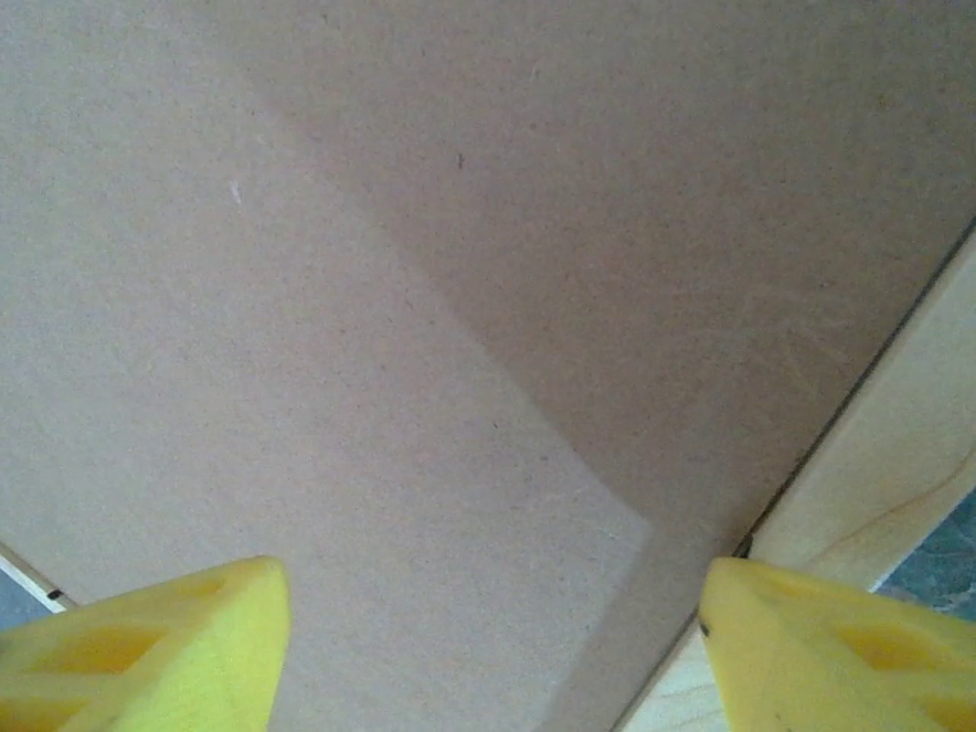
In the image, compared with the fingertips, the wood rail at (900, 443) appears higher.
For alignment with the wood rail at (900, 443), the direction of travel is right.
